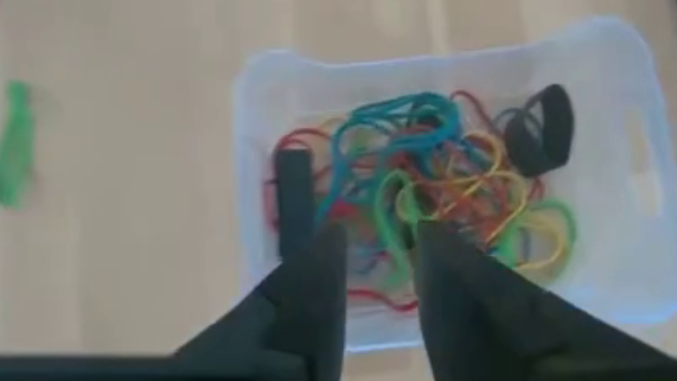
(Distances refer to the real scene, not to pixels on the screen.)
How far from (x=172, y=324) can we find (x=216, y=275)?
1.43 inches

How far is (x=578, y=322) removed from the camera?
6.9 cm

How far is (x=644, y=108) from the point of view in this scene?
1.099ft

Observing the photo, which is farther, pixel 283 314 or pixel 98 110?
pixel 98 110

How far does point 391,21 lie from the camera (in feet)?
1.122

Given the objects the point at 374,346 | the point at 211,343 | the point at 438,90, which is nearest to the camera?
the point at 211,343

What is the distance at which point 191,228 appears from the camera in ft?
1.047

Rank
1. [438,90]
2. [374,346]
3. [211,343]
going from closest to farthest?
1. [211,343]
2. [374,346]
3. [438,90]

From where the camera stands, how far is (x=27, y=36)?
337 mm

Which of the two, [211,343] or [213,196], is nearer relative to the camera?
[211,343]

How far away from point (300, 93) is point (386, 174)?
80 millimetres

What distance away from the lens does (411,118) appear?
1.008 ft

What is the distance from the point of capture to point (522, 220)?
0.302 metres

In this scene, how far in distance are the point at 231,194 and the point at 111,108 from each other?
0.093 meters

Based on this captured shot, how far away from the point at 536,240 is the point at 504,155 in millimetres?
50

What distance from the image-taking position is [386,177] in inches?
11.51

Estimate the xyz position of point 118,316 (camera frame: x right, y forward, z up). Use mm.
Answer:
(-126, 311, -71)

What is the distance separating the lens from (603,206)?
1.062ft

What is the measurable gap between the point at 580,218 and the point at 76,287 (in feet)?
0.964

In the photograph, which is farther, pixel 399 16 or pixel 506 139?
pixel 399 16

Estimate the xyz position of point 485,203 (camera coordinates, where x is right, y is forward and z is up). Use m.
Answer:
(0.077, 0.290, -0.006)

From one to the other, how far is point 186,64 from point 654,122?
0.945 feet

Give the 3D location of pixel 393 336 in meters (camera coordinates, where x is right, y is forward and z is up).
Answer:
(0.030, 0.310, -0.081)
